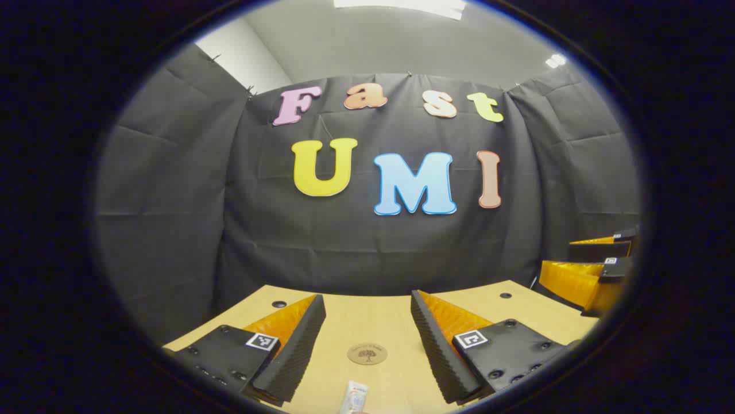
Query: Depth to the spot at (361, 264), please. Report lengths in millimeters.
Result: Close to 896 mm.
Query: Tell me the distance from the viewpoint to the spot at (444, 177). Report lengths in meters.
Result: That's 0.906 m.
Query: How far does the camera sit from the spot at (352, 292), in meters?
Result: 0.883 m, roughly.
